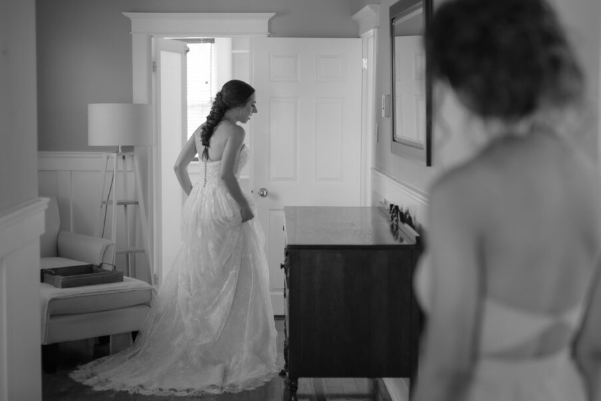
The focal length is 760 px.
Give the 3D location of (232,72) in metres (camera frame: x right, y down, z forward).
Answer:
(-0.63, -1.19, 6.99)

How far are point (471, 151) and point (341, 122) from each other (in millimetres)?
4366

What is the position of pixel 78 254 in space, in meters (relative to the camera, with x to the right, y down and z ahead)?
(-1.47, 0.36, 5.01)

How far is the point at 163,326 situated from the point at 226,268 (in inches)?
20.8

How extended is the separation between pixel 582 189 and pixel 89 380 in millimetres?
3512

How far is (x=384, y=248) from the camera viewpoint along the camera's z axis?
118 inches

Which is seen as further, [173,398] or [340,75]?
[340,75]

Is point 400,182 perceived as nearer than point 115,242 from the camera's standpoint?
Yes

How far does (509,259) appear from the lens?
110cm

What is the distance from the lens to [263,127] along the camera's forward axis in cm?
548

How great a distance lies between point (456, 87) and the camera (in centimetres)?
109

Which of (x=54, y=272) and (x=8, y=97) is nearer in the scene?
(x=8, y=97)

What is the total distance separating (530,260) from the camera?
1.09 m

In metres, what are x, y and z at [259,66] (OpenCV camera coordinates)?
(-0.29, -0.96, 5.41)

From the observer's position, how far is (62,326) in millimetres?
4280

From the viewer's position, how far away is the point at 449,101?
2601mm

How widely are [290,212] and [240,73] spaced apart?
3.22 metres

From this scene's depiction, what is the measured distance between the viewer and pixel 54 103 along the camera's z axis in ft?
17.9

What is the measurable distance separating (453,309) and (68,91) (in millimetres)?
4831

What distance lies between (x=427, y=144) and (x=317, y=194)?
2512 millimetres

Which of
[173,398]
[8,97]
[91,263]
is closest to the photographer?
[8,97]

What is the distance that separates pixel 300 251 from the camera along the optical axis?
3.03m

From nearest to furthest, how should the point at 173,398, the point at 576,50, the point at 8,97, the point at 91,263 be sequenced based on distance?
the point at 576,50 → the point at 8,97 → the point at 173,398 → the point at 91,263
